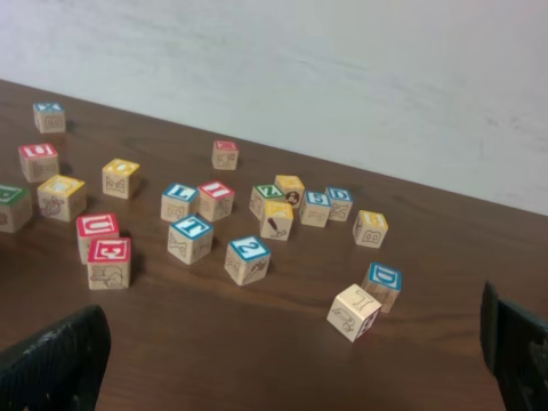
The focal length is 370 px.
true distance point (148, 86) to point (312, 354): 0.491 m
point (129, 143) distance from lens: 0.528 m
point (148, 86) distance from viewpoint: 0.599 m
point (128, 376) camera distance: 0.252 m
